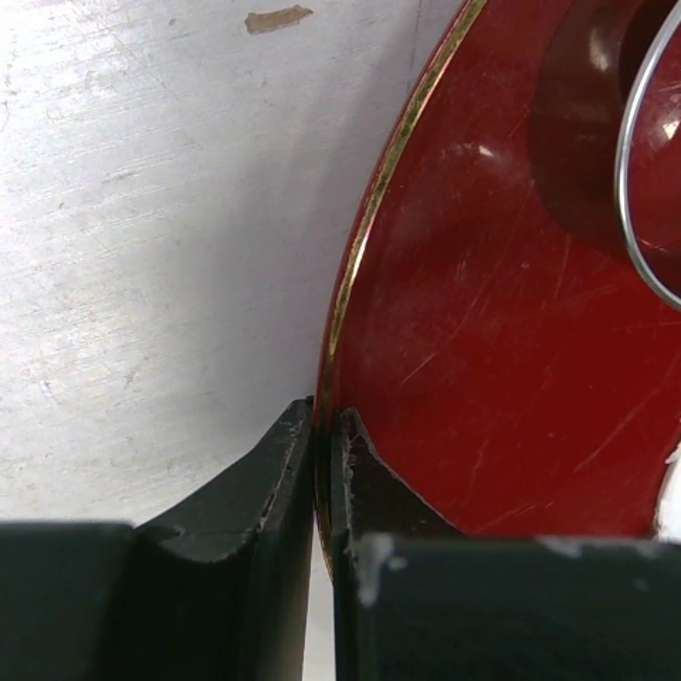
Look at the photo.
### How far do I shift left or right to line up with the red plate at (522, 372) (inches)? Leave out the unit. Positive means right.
1.9

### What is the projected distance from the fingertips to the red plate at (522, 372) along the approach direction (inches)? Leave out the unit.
0.5

